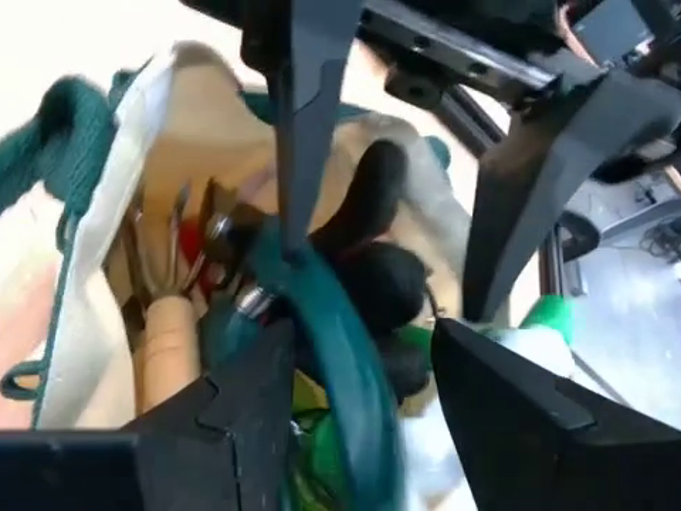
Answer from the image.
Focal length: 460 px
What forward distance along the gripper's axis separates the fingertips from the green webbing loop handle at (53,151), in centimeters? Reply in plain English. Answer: The forward offset of the green webbing loop handle at (53,151) from the gripper's fingertips along the approach axis is 0.5 cm.
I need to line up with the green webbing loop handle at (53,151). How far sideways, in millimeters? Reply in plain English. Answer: The lateral offset of the green webbing loop handle at (53,151) from the gripper fingertips is 67 mm to the left.
